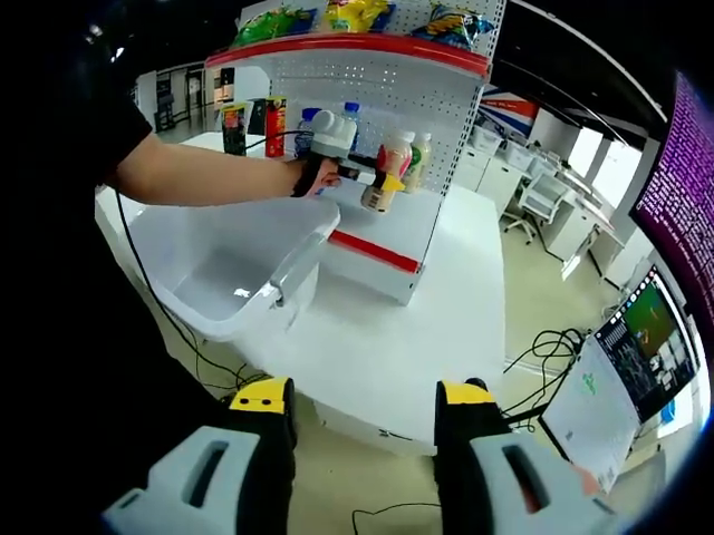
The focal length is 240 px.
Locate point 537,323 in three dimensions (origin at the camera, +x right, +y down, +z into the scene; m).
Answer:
(1.409, 0.462, 1.544)

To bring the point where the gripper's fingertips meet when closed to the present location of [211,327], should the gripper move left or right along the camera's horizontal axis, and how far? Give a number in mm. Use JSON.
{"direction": "left", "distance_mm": 181}

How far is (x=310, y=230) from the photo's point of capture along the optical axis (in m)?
0.451

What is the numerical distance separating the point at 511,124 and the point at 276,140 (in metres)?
7.356

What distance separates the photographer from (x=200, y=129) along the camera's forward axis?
3714mm

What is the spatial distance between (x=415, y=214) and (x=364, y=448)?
41.40 inches

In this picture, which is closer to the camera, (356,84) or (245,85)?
(356,84)

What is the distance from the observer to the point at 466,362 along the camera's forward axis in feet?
1.543

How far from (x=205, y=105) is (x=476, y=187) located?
22.823ft

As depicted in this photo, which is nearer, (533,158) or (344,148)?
(344,148)

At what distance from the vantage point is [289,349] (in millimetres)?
440

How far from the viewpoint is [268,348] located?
394 millimetres

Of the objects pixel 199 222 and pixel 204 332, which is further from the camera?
pixel 199 222

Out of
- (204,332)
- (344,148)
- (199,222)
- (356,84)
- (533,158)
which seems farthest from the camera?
(533,158)

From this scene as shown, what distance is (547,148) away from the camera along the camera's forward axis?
4940 mm

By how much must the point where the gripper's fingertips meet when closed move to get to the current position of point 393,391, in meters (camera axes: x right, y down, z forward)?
(0.039, 0.185, 0.283)

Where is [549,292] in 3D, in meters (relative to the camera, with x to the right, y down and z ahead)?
(1.823, 0.244, 1.832)

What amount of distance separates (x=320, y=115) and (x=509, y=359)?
66.32 inches

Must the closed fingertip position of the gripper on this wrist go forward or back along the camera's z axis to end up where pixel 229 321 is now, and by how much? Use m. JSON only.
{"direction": "forward", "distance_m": 0.091}

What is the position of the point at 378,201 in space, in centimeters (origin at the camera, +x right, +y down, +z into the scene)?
(2.2, -13.0, 44.1)

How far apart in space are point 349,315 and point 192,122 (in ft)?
23.384

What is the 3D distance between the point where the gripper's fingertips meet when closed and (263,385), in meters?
0.070

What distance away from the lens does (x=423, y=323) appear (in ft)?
1.745

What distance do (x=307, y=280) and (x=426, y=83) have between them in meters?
0.591

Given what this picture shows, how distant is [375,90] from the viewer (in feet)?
1.766

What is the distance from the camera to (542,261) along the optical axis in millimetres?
2183

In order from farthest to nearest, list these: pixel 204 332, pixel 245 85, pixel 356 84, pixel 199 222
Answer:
pixel 245 85, pixel 356 84, pixel 199 222, pixel 204 332
